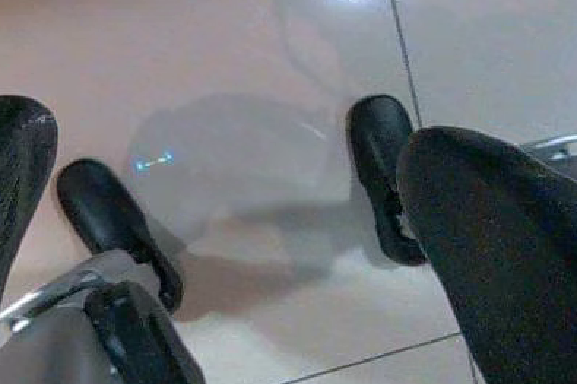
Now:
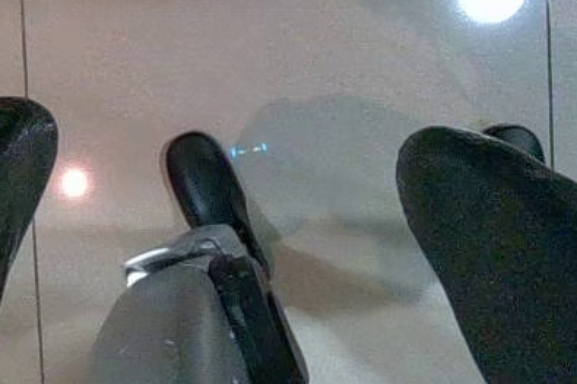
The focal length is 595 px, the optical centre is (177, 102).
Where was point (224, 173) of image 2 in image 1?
[117, 194]
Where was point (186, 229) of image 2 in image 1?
[85, 258]
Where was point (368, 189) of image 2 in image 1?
[261, 181]
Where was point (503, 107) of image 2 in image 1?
[368, 80]
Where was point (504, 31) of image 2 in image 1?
[358, 9]
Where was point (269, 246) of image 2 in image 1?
[176, 256]
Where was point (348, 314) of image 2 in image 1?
[266, 306]
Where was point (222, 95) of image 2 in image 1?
[103, 117]
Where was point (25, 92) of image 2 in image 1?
out of view
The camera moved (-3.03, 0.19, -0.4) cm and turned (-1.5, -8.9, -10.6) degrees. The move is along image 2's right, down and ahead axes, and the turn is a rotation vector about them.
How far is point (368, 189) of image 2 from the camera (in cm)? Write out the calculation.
Match in image 1: (261, 181)
Lens distortion: small
Without the rotation = (261, 181) rotated by (1.5, 8.9, 10.6) degrees = (342, 191)
Shift in x = 342 − 368 = -26 px
Pixels from centre = 342 − 177 = 165 px
Depth = (focal length × move right − pixels from centre × move ahead) / shift = (595 × (-3.03) − 165 × (-0.4)) / (-26) = (-1802.85 − (-66)) / (-26) = -1736.85 / (-26) = 66.8 cm
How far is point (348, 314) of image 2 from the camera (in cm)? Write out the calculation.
Match in image 1: (266, 306)
Lens distortion: small
Without the rotation = (266, 306) rotated by (1.5, 8.9, 10.6) degrees = (322, 317)
Shift in x = 322 − 348 = -26 px
Pixels from centre = 322 − 177 = 145 px
Depth = (focal length × move right − pixels from centre × move ahead) / shift = (595 × (-3.03) − 145 × (-0.4)) / (-26) = (-1802.85 − (-58)) / (-26) = -1744.85 / (-26) = 67.1 cm
